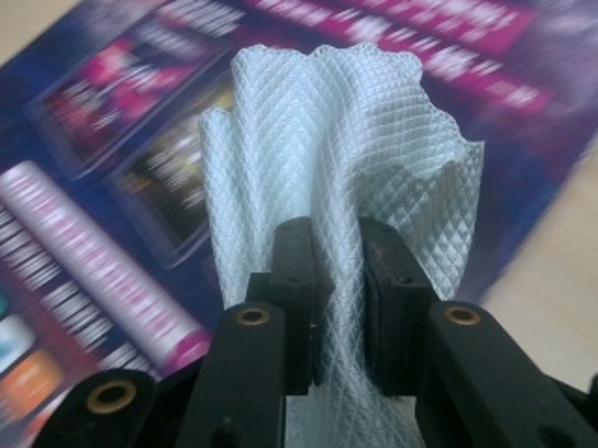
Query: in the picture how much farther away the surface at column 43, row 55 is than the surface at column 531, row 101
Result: roughly 0.02 meters
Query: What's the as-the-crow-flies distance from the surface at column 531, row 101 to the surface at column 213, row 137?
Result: roughly 0.10 meters
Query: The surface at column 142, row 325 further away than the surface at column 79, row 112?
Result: no
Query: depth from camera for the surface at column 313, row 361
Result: roughly 0.08 meters
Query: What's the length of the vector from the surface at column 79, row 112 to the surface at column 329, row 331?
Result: roughly 0.12 meters
